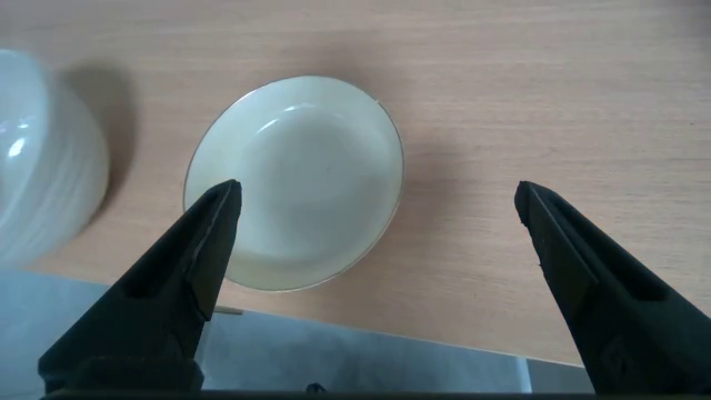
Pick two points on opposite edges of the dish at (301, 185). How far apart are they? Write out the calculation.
Physical span ≈ 12.8 cm
Endpoints: (243, 95), (352, 265)
Span in the image = √((352 - 243)² + (265 - 95)²) = 202 px
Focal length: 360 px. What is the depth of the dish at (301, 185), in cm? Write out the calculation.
Depth = focal length × physical span / span in the image = 360 × 12.8 / 202 = 22.8 cm
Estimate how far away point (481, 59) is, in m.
0.24
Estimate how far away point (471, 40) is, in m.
0.25
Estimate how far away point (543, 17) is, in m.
0.25
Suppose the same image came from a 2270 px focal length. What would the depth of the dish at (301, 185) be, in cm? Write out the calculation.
Depth = focal length × physical span / span in the image = 2270 × 12.8 / 202 = 143.8 cm
